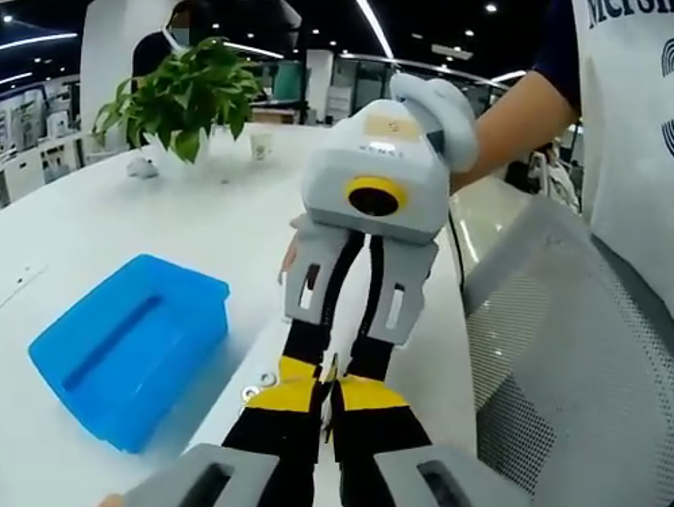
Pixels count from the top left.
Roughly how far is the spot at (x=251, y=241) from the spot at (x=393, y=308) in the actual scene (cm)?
about 29.2 centimetres
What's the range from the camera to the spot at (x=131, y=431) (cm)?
about 12.4 centimetres
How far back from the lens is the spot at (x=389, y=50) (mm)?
about 4846 millimetres
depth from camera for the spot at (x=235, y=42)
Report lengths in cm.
about 408.5 centimetres
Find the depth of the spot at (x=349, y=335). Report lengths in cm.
about 26.8 centimetres
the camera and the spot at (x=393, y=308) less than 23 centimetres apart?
yes
